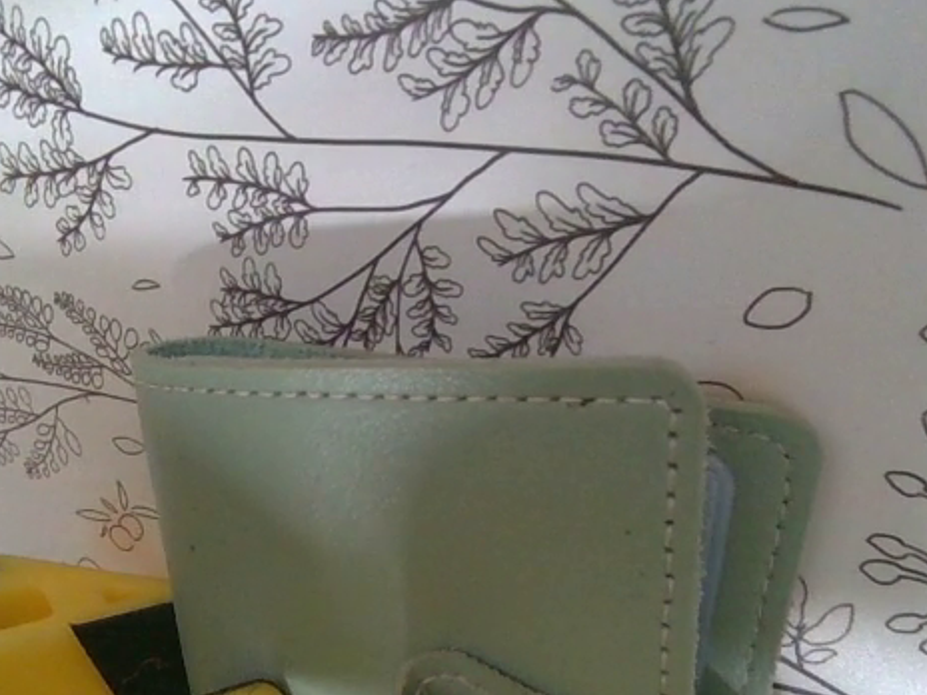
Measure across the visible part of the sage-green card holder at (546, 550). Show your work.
Actual size ≈ 7.9 cm
Edge pixels: (147, 441), (780, 634)
Size in the image = √((780 − 147)² + (634 − 441)²) = 662 px
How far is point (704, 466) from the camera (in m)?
0.071
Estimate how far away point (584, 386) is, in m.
0.072
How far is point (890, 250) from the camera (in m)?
0.074
